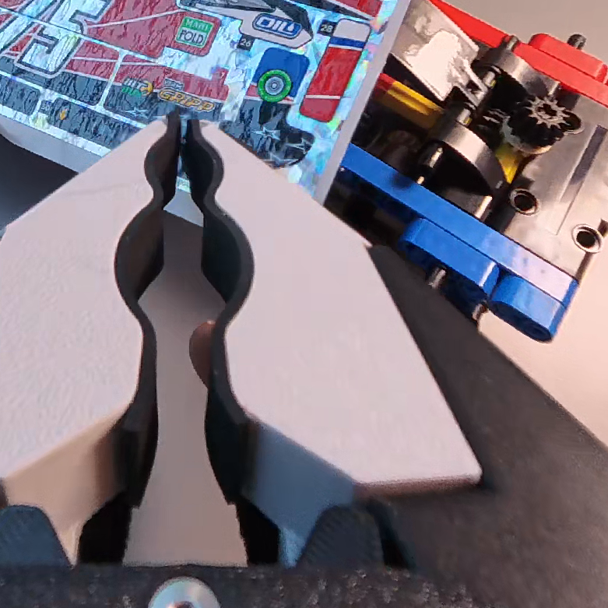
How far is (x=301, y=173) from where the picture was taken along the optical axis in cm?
14.4

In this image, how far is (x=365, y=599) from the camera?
58 millimetres

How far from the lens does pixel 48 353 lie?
75 mm

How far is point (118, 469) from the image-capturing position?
74mm

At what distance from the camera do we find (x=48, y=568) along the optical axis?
0.180 feet

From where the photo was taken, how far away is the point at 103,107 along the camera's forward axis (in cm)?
15.0

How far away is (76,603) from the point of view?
5.3 cm
